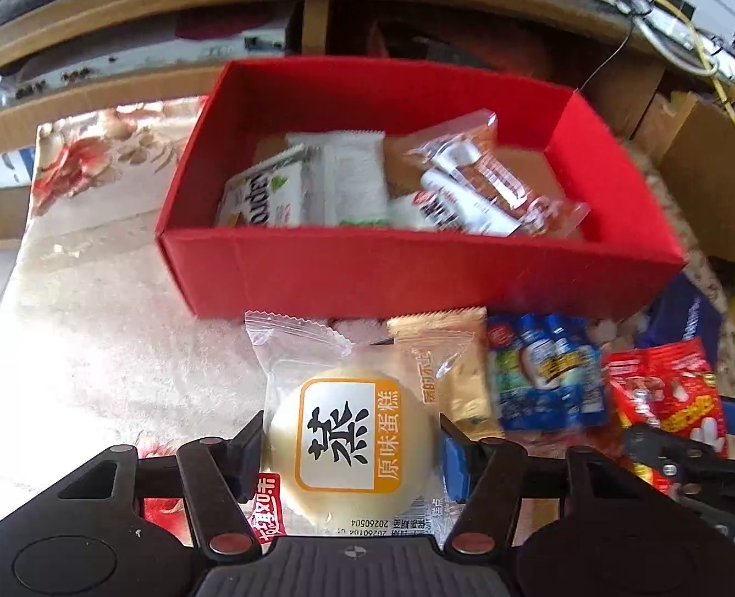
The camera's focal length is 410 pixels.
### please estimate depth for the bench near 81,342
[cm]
18.9

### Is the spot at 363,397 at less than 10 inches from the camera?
Yep

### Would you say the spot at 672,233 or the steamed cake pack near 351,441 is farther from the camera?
spot at 672,233

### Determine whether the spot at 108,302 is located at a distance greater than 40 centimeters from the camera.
Nope

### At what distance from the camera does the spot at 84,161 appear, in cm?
27.6

